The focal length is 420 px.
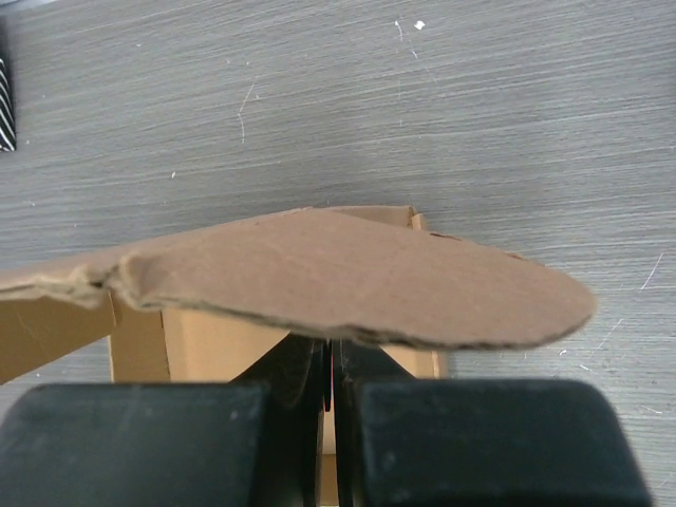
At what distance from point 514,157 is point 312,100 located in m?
0.177

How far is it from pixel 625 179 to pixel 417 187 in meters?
0.148

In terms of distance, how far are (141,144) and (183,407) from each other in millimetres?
443

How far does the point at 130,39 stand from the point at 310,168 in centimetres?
24.8

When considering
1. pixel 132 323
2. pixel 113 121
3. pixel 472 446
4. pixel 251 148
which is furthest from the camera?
pixel 113 121

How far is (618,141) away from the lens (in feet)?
0.976

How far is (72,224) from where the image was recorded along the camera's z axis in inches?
17.24

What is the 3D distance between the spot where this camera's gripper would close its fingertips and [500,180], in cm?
22.9

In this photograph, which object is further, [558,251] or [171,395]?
[558,251]

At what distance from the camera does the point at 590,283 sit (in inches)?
11.78

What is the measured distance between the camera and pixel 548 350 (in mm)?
305

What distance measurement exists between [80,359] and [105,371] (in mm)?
33

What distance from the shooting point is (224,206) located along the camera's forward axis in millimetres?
387

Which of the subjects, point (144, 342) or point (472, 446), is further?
point (144, 342)

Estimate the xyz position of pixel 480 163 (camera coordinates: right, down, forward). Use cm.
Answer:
(11.6, -7.5, 32.4)

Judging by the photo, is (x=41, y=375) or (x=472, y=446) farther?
(x=41, y=375)

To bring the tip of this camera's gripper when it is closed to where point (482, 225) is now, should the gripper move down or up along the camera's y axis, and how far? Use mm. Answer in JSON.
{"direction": "up", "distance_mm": 43}

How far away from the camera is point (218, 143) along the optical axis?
39.1 cm

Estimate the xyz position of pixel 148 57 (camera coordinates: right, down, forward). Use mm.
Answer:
(-187, -204, 418)

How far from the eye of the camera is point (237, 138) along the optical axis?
38.5cm

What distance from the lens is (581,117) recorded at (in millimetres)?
305

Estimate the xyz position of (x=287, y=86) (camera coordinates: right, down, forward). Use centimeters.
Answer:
(-4.0, -15.6, 37.3)

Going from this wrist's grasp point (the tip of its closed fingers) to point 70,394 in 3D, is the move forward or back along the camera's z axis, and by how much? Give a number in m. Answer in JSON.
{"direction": "back", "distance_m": 0.115}

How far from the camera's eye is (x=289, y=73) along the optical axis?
14.69 inches

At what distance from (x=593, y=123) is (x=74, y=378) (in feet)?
1.740

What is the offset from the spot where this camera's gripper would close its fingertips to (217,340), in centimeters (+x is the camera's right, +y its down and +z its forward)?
(-9.2, 4.9, 18.8)

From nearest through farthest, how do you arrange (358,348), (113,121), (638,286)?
1. (358,348)
2. (638,286)
3. (113,121)
